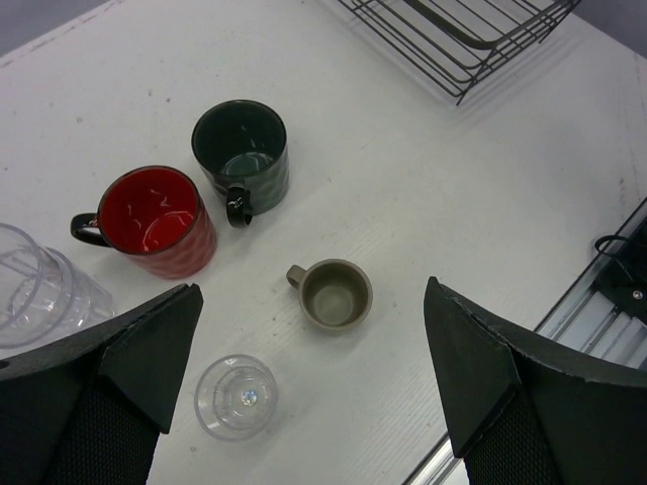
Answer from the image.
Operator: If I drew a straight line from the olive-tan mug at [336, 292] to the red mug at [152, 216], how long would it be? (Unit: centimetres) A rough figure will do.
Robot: 21
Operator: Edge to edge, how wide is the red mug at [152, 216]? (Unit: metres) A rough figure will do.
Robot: 0.11
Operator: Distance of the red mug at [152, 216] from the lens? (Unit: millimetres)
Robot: 406
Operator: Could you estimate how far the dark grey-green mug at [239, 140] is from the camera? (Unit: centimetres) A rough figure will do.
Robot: 42
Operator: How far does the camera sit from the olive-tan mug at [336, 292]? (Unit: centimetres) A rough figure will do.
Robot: 40
